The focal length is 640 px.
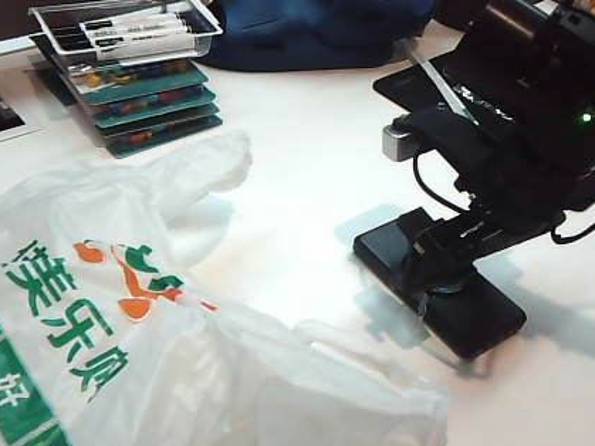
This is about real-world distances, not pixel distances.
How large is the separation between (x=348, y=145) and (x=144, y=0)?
273 mm

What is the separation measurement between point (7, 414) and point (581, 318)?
455 millimetres

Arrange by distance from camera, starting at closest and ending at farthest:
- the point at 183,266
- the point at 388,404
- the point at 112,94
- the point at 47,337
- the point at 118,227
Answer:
1. the point at 388,404
2. the point at 47,337
3. the point at 118,227
4. the point at 183,266
5. the point at 112,94

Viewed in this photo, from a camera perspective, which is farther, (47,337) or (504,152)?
(504,152)

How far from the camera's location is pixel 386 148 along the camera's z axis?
497mm

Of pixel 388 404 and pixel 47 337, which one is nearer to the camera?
pixel 388 404

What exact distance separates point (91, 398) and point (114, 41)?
46.3cm

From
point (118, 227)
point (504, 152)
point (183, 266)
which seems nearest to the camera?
point (118, 227)

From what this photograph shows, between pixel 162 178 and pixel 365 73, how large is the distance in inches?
17.35

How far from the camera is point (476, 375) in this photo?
489 mm

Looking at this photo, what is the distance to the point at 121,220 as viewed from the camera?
359 millimetres

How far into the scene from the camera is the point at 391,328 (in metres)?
0.511

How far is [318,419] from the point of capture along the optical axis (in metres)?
0.257

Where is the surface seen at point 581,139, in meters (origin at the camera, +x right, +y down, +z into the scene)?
(0.167, -0.049, 0.387)

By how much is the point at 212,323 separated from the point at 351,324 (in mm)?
248

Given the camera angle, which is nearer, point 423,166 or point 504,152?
point 504,152

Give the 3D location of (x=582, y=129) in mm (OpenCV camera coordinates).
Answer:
(166, -54, 384)

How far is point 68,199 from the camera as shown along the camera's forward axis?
36.1 centimetres

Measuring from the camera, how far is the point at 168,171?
0.455 m

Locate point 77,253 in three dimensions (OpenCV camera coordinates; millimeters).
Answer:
(-111, 15, 323)

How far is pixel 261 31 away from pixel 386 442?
597 millimetres

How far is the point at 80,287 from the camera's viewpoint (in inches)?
12.20

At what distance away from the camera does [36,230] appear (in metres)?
0.337
